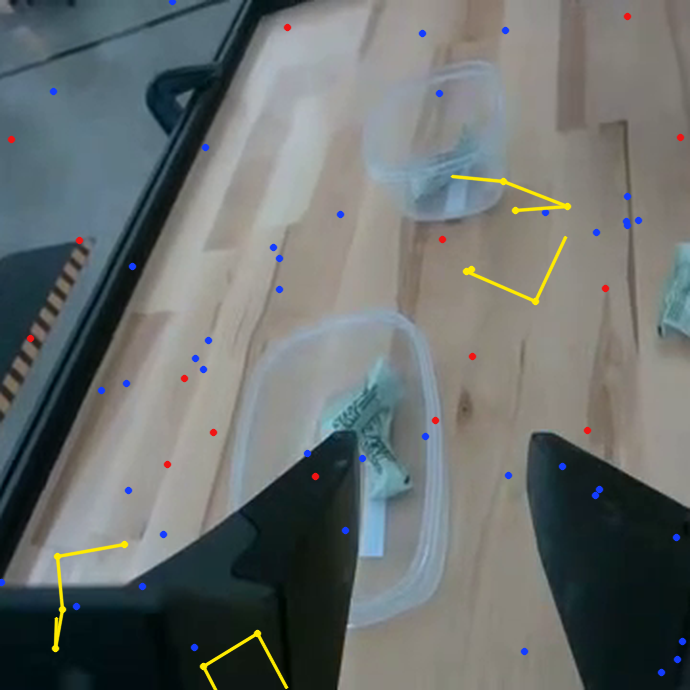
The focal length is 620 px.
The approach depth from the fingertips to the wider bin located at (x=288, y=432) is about 22 cm.
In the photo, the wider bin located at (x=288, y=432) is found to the left of the gripper.
